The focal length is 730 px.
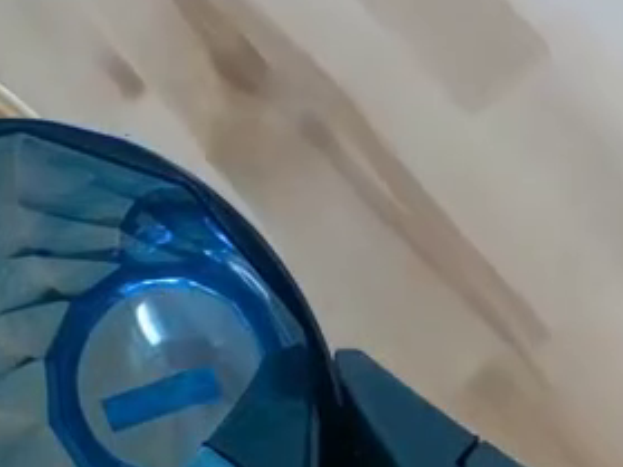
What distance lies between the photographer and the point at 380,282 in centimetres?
28.3

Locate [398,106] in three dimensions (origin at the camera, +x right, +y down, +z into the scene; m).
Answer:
(0.034, -0.050, 0.294)

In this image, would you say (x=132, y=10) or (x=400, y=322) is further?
(x=132, y=10)

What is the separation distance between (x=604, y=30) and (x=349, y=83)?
0.10m

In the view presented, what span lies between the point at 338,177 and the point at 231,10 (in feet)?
0.28

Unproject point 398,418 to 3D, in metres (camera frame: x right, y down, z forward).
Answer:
(0.010, 0.021, 0.081)

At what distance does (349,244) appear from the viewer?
0.29 metres

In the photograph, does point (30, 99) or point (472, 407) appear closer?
point (472, 407)

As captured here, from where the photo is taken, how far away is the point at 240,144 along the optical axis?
295 mm

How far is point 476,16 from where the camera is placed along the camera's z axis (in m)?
0.30

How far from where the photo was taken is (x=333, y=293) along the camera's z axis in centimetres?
28.3

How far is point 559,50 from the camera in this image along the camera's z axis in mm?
295

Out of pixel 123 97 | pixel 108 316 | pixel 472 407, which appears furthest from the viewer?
pixel 123 97

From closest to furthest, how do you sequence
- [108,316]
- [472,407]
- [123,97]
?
[108,316], [472,407], [123,97]

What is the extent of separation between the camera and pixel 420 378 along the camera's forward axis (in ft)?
0.91

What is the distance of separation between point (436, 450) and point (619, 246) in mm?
232

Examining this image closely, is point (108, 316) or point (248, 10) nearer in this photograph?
point (108, 316)

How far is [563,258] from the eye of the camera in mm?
281

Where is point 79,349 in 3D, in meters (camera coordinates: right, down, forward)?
(-0.038, 0.019, 0.117)

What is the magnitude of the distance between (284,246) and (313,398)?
0.655 feet

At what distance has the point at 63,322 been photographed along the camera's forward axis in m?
0.12

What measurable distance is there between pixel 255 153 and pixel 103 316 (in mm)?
182

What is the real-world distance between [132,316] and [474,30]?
0.734 ft
